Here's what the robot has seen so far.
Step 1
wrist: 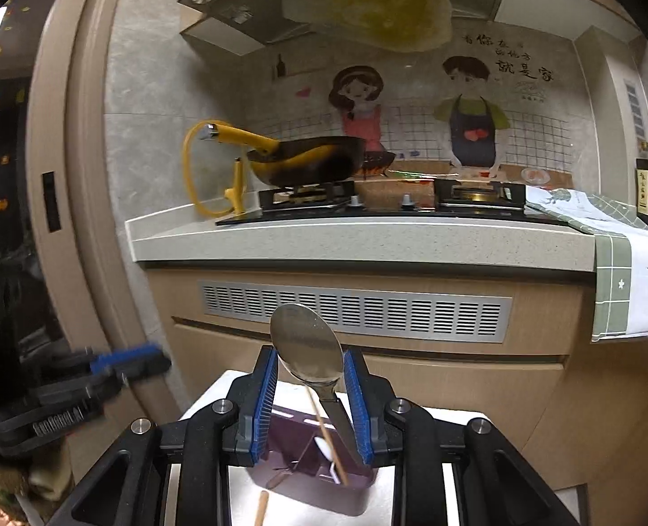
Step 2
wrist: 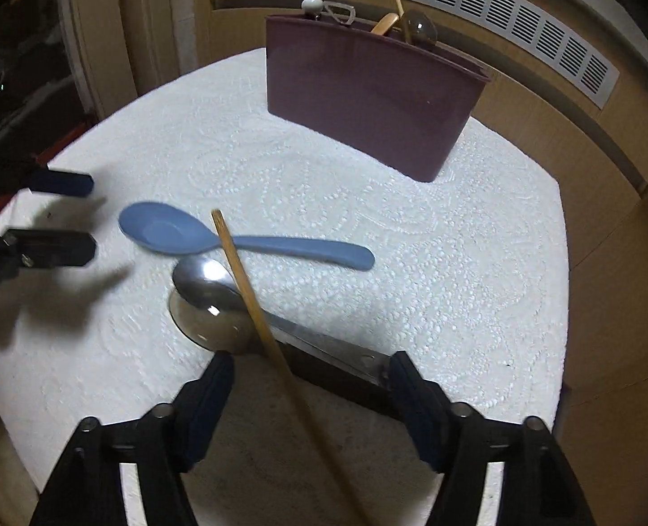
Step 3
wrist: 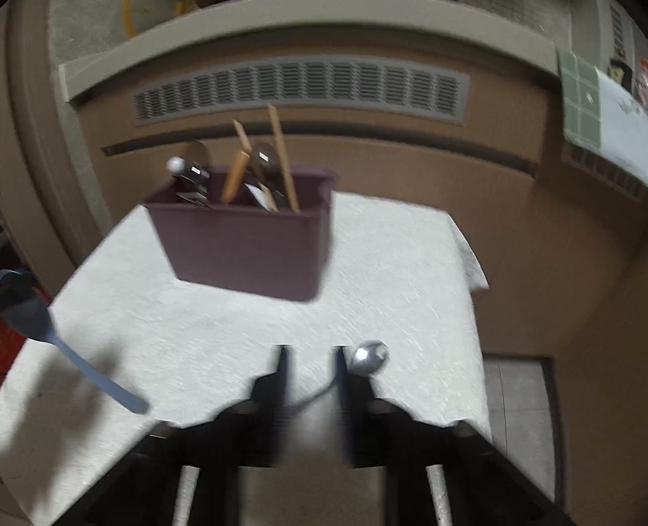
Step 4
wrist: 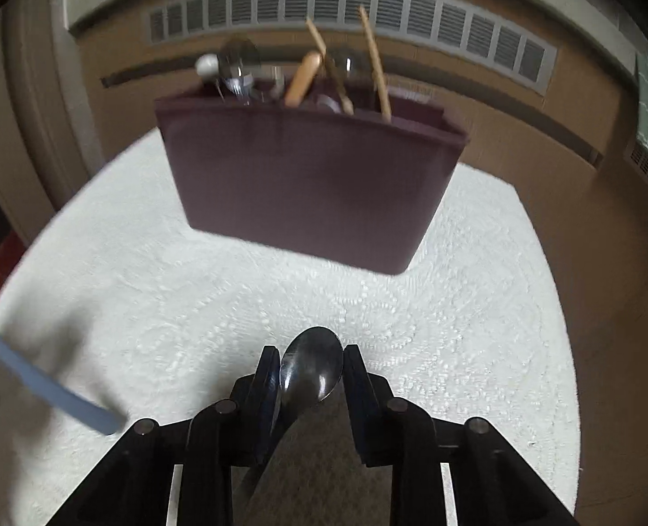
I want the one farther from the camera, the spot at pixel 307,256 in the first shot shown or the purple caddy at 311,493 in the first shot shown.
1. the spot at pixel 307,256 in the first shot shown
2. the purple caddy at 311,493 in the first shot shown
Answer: 1. the spot at pixel 307,256 in the first shot shown
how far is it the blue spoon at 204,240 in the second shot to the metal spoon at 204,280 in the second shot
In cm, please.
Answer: 2.7 cm
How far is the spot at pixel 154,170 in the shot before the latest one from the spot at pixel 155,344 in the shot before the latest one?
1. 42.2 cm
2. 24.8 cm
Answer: 1. 42.2 cm
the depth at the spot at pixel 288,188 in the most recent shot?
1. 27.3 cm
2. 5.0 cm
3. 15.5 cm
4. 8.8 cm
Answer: 3. 15.5 cm
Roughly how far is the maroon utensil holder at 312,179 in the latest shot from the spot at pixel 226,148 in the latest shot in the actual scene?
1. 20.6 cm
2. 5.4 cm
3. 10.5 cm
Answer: 2. 5.4 cm
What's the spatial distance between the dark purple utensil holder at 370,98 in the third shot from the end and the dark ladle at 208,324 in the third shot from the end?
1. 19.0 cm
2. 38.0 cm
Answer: 1. 19.0 cm
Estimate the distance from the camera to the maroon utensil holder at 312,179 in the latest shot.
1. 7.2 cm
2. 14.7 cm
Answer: 2. 14.7 cm
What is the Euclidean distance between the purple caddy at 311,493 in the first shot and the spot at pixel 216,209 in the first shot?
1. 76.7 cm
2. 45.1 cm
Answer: 1. 76.7 cm
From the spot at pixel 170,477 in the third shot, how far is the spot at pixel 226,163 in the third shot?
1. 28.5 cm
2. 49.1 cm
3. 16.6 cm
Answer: 2. 49.1 cm
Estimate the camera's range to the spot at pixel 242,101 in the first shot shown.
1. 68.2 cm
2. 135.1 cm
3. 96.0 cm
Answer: 3. 96.0 cm
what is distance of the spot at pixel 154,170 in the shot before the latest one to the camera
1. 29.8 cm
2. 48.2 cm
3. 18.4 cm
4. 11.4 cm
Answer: 2. 48.2 cm
